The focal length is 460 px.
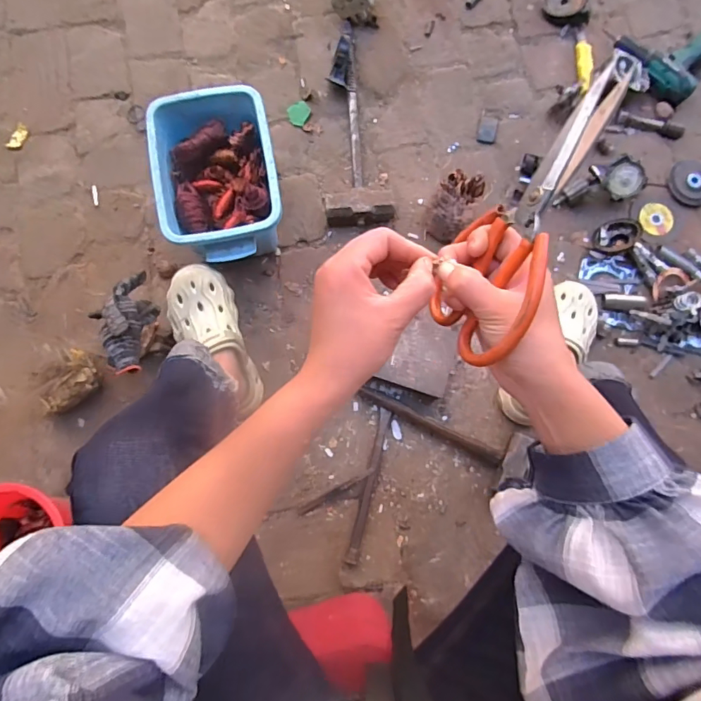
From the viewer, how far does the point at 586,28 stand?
910 millimetres

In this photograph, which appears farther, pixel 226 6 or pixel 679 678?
pixel 226 6

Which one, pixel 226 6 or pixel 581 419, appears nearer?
pixel 581 419

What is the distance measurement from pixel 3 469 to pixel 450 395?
2.662 ft

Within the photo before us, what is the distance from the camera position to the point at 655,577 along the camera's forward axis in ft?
0.944

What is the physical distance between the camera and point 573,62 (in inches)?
35.35

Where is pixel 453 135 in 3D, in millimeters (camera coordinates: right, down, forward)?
(201, -420, 907)

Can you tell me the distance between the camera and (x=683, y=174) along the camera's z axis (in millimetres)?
865

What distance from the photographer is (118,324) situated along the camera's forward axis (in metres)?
0.675

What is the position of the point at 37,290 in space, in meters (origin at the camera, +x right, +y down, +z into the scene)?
(-0.590, -0.113, 0.866)

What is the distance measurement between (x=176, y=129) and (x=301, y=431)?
681mm

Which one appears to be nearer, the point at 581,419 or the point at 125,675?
the point at 125,675

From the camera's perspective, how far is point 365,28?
0.934m

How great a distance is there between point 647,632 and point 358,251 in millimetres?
307

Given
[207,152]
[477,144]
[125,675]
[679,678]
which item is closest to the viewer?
[125,675]

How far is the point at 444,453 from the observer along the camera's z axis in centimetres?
83.0

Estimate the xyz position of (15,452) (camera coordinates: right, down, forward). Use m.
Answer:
(-0.599, 0.183, 0.823)

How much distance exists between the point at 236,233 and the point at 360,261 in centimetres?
50.3

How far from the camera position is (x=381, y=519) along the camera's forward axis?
816mm

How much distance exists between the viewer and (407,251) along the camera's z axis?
32.6 centimetres

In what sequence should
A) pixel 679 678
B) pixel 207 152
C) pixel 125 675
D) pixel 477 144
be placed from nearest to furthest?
1. pixel 125 675
2. pixel 679 678
3. pixel 207 152
4. pixel 477 144

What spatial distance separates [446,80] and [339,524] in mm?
875

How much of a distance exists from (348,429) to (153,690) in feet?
1.891
